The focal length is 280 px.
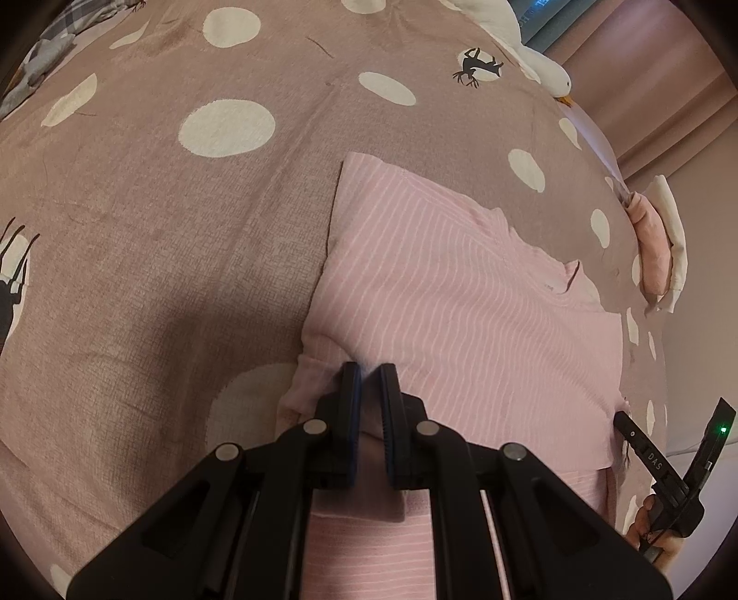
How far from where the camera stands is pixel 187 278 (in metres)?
0.105

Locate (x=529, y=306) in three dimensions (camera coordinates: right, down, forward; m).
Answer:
(0.112, 0.003, 0.177)

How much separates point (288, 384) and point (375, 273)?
0.212 feet

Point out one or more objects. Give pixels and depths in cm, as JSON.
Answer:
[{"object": "brown dotted blanket", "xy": [161, 240], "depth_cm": 10.4}]

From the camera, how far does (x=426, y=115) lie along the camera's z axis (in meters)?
0.241

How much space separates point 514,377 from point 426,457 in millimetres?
111

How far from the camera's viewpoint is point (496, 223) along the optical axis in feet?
0.686

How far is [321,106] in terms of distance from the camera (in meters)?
0.183

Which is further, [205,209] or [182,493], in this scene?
[205,209]

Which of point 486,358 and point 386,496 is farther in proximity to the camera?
point 486,358

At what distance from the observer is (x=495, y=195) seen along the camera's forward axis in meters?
0.237

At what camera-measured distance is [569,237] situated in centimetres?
28.6

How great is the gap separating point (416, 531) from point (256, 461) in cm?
9.4

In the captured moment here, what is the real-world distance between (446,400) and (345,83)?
0.273 metres

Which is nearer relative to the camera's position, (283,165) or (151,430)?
(151,430)

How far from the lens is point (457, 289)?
0.153 metres

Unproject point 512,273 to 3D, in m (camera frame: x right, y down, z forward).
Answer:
(0.106, -0.022, 0.192)

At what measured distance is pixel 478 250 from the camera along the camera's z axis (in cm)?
18.1
